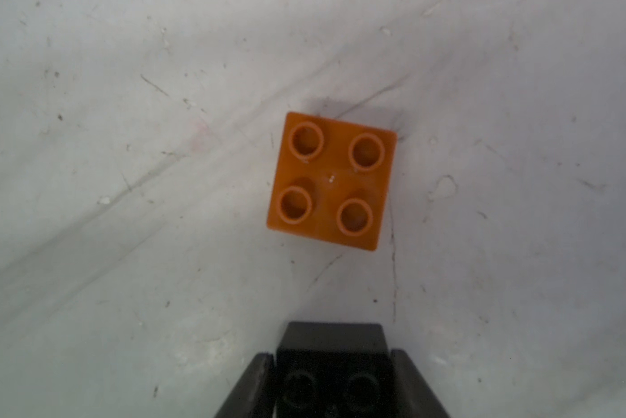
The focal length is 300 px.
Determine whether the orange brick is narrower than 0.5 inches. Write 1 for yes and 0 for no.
0

